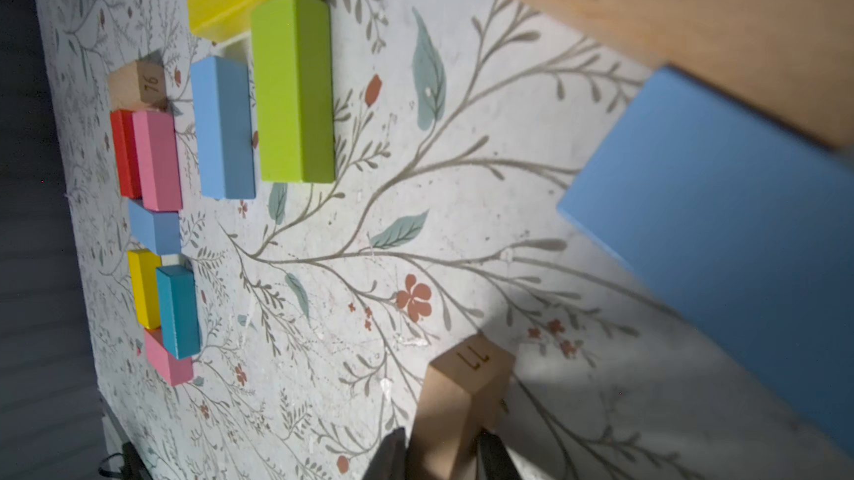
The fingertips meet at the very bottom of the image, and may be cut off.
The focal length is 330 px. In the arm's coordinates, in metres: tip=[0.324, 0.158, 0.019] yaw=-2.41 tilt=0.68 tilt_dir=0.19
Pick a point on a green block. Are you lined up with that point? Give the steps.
Green block: at (290, 20)
Spot straight below the gripper: (448, 451)
Error right in the image ≈ -0.064 m
Error up in the image ≈ 0.123 m
Image right, in the arm's axes = (cos(yaw), sin(yaw)) = (cos(-2.41), sin(-2.41)) = (-0.744, -0.668)
Image up, in the arm's axes = (-sin(yaw), cos(yaw)) = (0.668, -0.744)
Move = error right * image right + error up * image up = -0.064 * (-0.744, -0.668) + 0.123 * (0.668, -0.744) = (0.130, -0.049) m
Goal = tip + move = (0.324, 0.158) + (0.130, -0.049) = (0.454, 0.109) m
Distance to move = sqrt(0.130^2 + (-0.049)^2) = 0.139 m
Lined up (within 0.02 m)? 0.139 >= 0.02, so no
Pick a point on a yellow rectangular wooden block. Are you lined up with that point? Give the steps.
Yellow rectangular wooden block: at (145, 262)
Spot straight below the gripper: (448, 451)
Error right in the image ≈ -0.306 m
Error up in the image ≈ 0.025 m
Image right, in the arm's axes = (cos(yaw), sin(yaw)) = (cos(-2.41), sin(-2.41)) = (-0.744, -0.668)
Image up, in the arm's axes = (-sin(yaw), cos(yaw)) = (0.668, -0.744)
Move = error right * image right + error up * image up = -0.306 * (-0.744, -0.668) + 0.025 * (0.668, -0.744) = (0.244, 0.186) m
Goal = tip + move = (0.324, 0.158) + (0.244, 0.186) = (0.568, 0.344) m
Distance to move = sqrt(0.244^2 + 0.186^2) = 0.307 m
Lined up (within 0.02 m)? 0.307 >= 0.02, so no
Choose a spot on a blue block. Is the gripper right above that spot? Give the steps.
Blue block: at (788, 254)
Spot straight below the gripper: (448, 451)
Error right in the image ≈ 0.063 m
Error up in the image ≈ 0.057 m
Image right, in the arm's axes = (cos(yaw), sin(yaw)) = (cos(-2.41), sin(-2.41)) = (-0.744, -0.668)
Image up, in the arm's axes = (-sin(yaw), cos(yaw)) = (0.668, -0.744)
Move = error right * image right + error up * image up = 0.063 * (-0.744, -0.668) + 0.057 * (0.668, -0.744) = (-0.009, -0.084) m
Goal = tip + move = (0.324, 0.158) + (-0.009, -0.084) = (0.315, 0.074) m
Distance to move = sqrt((-0.009)^2 + (-0.084)^2) = 0.084 m
Lined up (within 0.02 m)? 0.084 >= 0.02, so no
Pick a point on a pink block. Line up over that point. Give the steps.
Pink block: at (155, 137)
Spot straight below the gripper: (448, 451)
Error right in the image ≈ -0.236 m
Error up in the image ≈ 0.108 m
Image right, in the arm's axes = (cos(yaw), sin(yaw)) = (cos(-2.41), sin(-2.41)) = (-0.744, -0.668)
Image up, in the arm's axes = (-sin(yaw), cos(yaw)) = (0.668, -0.744)
Move = error right * image right + error up * image up = -0.236 * (-0.744, -0.668) + 0.108 * (0.668, -0.744) = (0.248, 0.077) m
Goal = tip + move = (0.324, 0.158) + (0.248, 0.077) = (0.572, 0.235) m
Distance to move = sqrt(0.248^2 + 0.077^2) = 0.260 m
Lined up before the move (within 0.02 m)? 0.260 >= 0.02, so no
